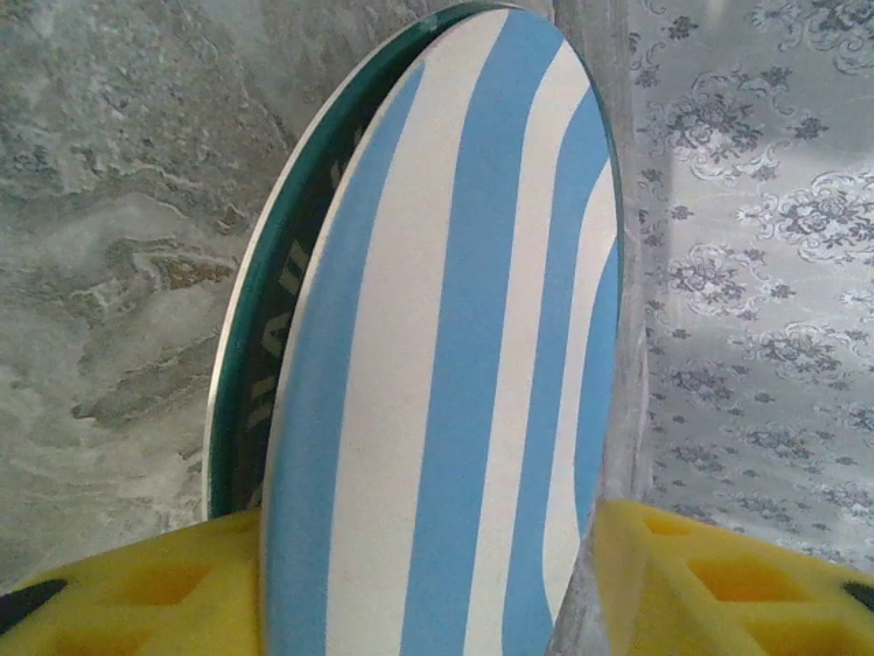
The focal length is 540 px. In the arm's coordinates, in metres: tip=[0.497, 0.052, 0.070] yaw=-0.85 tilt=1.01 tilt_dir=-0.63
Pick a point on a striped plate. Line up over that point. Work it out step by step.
Striped plate: at (439, 431)
Going straight down, the gripper lands at: (416, 516)
Offset right in the image ≈ 0.009 m
Offset up in the image ≈ 0.013 m
Image right, in the arm's axes = (cos(yaw), sin(yaw)) = (cos(-0.85), sin(-0.85)) = (0.660, -0.751)
Image up, in the arm's axes = (-sin(yaw), cos(yaw)) = (0.751, 0.660)
Move = offset right · image right + offset up · image up = 0.009 · (0.660, -0.751) + 0.013 · (0.751, 0.660) = (0.016, 0.002) m
Goal = tip + move = (0.497, 0.052) + (0.016, 0.002) = (0.513, 0.054) m
Length of the move = √(0.016² + 0.002²) = 0.016 m
Lined up already (within 0.02 m)? 0.016 < 0.02, so yes
